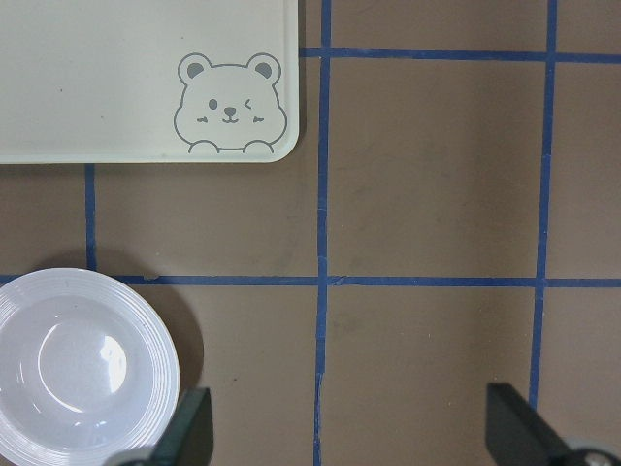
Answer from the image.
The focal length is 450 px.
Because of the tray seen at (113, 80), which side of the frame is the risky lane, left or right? left
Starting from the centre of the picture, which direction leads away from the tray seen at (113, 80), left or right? right
